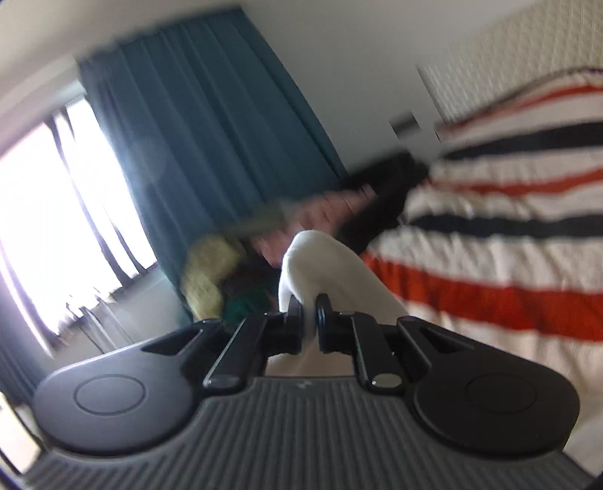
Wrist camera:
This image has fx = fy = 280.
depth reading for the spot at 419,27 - 1.0 m
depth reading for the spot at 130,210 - 1.6 m
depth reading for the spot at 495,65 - 0.8 m
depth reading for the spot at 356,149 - 1.9 m
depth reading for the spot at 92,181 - 1.4 m
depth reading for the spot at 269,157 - 1.8 m
